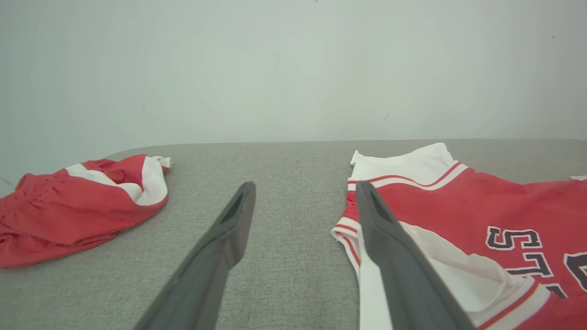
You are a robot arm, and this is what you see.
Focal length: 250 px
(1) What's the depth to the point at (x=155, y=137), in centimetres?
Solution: 64.5 cm
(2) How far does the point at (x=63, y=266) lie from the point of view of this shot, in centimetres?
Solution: 22.6 cm
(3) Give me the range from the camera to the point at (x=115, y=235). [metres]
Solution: 0.255 m
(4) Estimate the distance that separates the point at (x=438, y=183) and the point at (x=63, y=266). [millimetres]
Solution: 406 mm
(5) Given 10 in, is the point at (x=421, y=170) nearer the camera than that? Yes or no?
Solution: No
